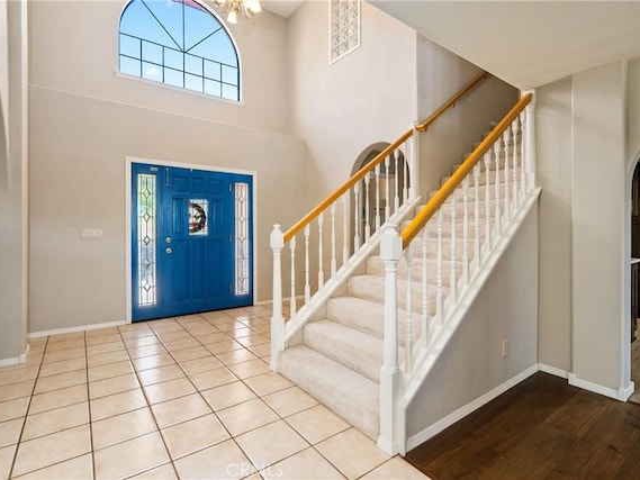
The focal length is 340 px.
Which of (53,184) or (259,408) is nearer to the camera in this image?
(259,408)

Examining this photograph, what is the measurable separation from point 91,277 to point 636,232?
733cm

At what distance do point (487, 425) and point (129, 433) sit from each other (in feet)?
7.43

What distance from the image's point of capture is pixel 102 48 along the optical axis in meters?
4.88

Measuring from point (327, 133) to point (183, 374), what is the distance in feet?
13.3

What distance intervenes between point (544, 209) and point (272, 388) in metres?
2.76

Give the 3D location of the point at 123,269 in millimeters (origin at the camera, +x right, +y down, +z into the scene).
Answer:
(-2547, 380, 4360)

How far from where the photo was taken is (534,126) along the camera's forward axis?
119 inches

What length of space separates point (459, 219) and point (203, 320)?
11.3 ft

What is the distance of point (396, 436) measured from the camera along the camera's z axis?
192cm

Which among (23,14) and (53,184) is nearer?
(23,14)

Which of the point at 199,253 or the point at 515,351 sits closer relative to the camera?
the point at 515,351

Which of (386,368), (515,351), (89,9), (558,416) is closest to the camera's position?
(386,368)

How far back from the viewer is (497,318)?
8.46ft

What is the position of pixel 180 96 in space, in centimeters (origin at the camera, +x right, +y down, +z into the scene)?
(-228, -235, 551)

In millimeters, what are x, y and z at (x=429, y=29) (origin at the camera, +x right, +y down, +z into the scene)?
(717, -1386, 2237)

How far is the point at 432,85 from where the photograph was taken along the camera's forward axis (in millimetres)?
4067

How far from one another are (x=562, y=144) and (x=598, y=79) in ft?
1.67

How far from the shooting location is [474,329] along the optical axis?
235 cm

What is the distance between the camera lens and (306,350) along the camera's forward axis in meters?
2.92

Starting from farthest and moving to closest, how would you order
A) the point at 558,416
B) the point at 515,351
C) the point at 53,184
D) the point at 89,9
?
the point at 89,9, the point at 53,184, the point at 515,351, the point at 558,416

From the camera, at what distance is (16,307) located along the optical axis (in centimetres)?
310

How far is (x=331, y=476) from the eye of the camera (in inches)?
68.4
